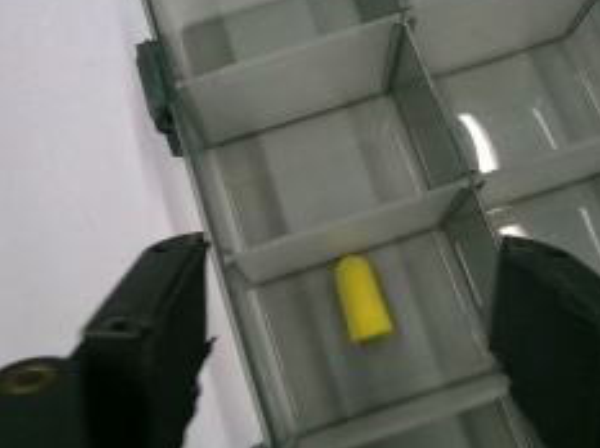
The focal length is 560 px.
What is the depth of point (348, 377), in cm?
16.6
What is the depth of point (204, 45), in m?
0.20
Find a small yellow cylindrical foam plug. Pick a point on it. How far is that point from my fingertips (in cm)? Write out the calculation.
Where the fingertips would meet: pixel (339, 264), depth: about 11.2 cm
Small yellow cylindrical foam plug: pixel (369, 325), depth: about 15.6 cm
Forward = object depth - fingertip depth = 15.6 - 11.2 = 4.4 cm
Right of the fingertips: about 1.2 cm
Down from the fingertips: about 2.0 cm
Total distance = sqrt(forward^2 + right^2 + down^2) = sqrt(4.4^2 + 1.2^2 + 2.0^2) = 5.0 cm
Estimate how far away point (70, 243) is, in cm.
18.2
